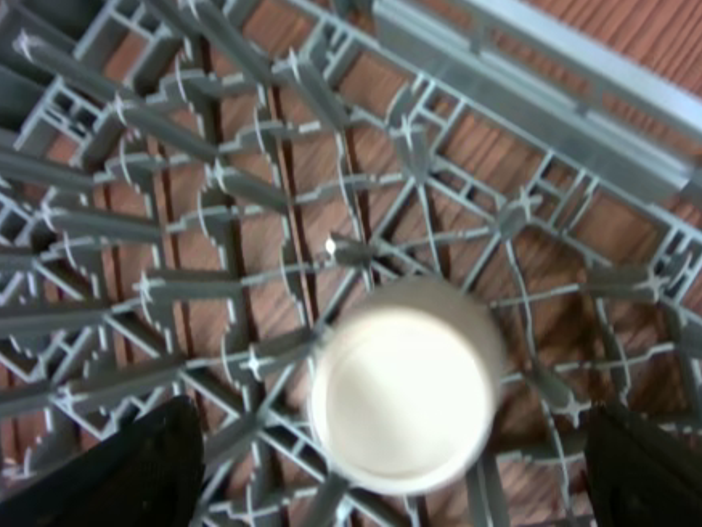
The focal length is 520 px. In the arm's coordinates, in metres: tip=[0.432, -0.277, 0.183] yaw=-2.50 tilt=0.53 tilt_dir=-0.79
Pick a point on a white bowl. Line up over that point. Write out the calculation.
White bowl: at (408, 360)
Spot straight below the gripper: (408, 372)
Offset right in the picture ≈ 0.000 m
Offset up in the picture ≈ 0.004 m
Picture right, in the arm's axes = (cos(yaw), sin(yaw)) = (cos(-2.50), sin(-2.50)) = (-0.801, -0.598)
Picture up, in the arm's axes = (-sin(yaw), cos(yaw)) = (0.598, -0.801)
Move = offset right · picture right + offset up · picture up = 0.000 · (-0.801, -0.598) + 0.004 · (0.598, -0.801) = (0.002, -0.003) m
Goal = tip + move = (0.432, -0.277) + (0.002, -0.003) = (0.434, -0.280) m
Length of the move = √(0.002² + (-0.003)²) = 0.004 m
Lined up already (within 0.02 m)? 0.004 < 0.02, so yes
